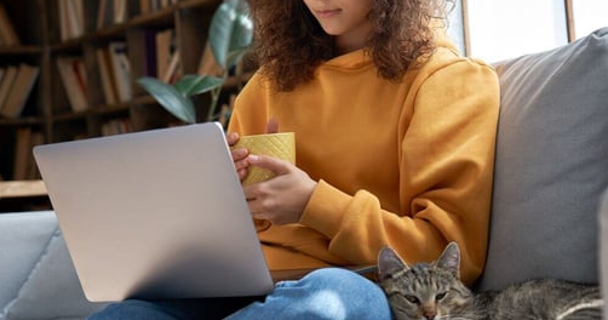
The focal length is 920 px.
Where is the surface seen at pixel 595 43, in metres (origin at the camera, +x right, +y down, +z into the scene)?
(0.50, -0.20, 1.57)

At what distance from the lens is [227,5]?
149 inches

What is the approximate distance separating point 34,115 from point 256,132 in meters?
3.83

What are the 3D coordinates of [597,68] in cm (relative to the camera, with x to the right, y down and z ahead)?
(49, -15, 154)

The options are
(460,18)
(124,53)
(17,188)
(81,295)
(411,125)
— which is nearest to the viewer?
(411,125)

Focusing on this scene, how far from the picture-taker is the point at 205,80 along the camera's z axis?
3693mm

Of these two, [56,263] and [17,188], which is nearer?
[56,263]

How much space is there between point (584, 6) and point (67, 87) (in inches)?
135

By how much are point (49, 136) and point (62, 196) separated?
4.13 m

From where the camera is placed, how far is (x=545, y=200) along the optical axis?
5.01ft

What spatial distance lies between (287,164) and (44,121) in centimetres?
414

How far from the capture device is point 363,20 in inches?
73.4

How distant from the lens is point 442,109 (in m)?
1.63

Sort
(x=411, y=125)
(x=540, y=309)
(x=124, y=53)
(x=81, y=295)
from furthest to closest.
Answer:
(x=124, y=53) → (x=81, y=295) → (x=411, y=125) → (x=540, y=309)

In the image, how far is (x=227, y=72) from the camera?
386 cm

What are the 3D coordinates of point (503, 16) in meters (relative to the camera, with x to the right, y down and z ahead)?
(0.63, -0.46, 2.94)

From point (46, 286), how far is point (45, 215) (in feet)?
0.84

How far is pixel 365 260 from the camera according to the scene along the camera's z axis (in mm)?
1588

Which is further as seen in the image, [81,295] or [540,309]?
[81,295]

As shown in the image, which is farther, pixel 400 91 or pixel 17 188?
pixel 17 188

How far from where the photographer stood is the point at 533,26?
9.17ft

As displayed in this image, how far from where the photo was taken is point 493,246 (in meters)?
1.60

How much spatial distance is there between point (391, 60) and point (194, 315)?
1.98ft
